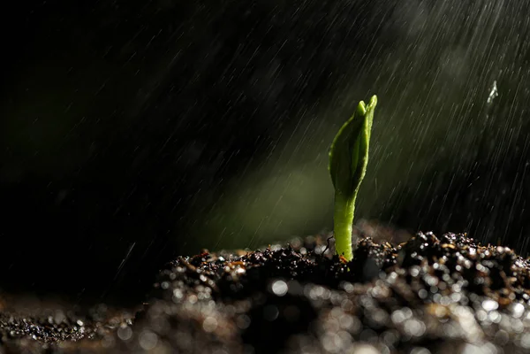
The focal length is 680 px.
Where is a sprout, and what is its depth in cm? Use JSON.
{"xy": [350, 170], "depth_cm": 17.6}
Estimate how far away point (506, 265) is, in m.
0.158
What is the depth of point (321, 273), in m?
0.171
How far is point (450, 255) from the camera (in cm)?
16.0
